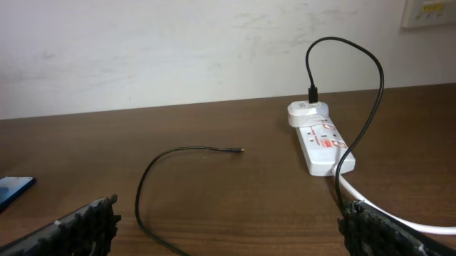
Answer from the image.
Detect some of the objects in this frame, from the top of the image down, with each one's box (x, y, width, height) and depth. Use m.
1. white charger plug: [288, 101, 68, 75]; 0.362 m
2. white power strip: [296, 117, 60, 59]; 0.362 m

